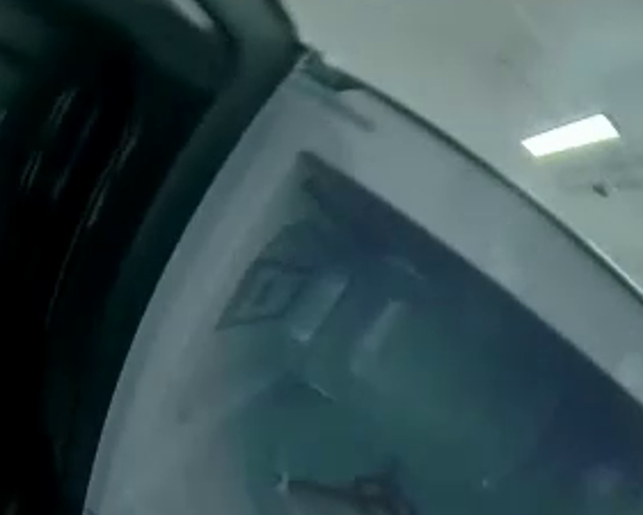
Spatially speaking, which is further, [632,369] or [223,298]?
[223,298]

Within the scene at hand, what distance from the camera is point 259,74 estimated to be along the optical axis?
11.7 centimetres

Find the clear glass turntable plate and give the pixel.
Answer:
(346, 500)

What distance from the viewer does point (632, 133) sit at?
261.6 cm

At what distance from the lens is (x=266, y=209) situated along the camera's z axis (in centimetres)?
13.8

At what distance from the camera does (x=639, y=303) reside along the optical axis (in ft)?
0.287

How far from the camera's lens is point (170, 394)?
14.6 cm

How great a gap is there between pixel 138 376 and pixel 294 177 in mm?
99

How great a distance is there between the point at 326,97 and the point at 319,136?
0.048ft

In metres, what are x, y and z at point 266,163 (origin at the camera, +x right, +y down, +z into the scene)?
(-0.020, -0.033, 0.132)

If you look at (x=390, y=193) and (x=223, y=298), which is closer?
(x=390, y=193)

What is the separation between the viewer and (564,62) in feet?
9.240

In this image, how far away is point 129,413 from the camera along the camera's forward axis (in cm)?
14.0

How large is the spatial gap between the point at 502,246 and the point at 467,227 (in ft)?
0.043

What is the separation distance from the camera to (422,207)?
114 mm

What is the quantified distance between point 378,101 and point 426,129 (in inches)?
0.76

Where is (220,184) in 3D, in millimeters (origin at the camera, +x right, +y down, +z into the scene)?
(-36, -26, 131)
